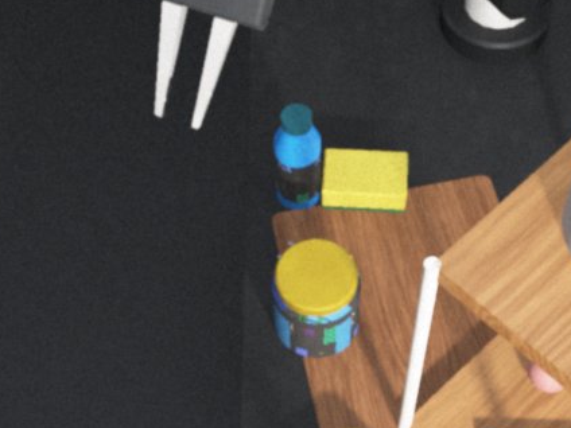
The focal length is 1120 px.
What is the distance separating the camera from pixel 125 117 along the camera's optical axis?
6.976ft

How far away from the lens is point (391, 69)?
4.209 feet

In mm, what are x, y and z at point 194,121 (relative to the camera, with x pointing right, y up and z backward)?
(-88, 89, -1085)

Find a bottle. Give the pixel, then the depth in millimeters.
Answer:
(298,159), 1107 millimeters

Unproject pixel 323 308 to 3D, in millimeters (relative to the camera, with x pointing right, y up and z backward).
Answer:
(34, -85, -1011)

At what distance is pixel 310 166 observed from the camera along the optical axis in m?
1.12

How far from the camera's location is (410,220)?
46.28 inches

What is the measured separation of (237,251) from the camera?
6.445 ft

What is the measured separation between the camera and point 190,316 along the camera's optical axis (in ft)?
6.23

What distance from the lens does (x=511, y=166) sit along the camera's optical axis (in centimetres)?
120.8

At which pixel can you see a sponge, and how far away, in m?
(364,181), 1.163 m

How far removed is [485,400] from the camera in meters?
1.05
